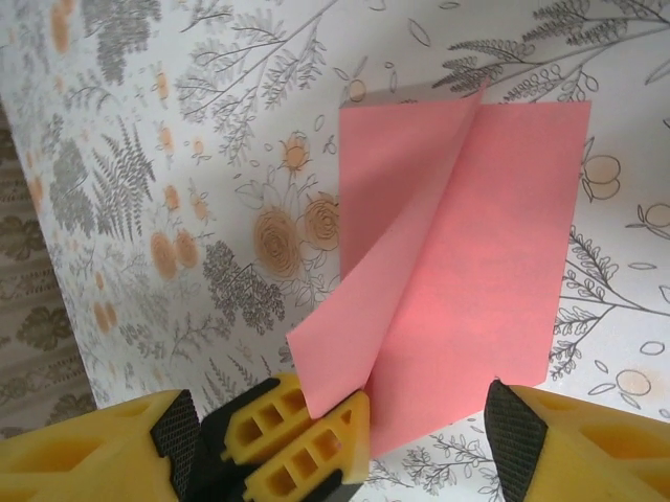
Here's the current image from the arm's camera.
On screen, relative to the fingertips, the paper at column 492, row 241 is higher.
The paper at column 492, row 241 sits 9.0 centimeters from the gripper's fingertips.
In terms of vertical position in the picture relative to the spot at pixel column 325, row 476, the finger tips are further up.
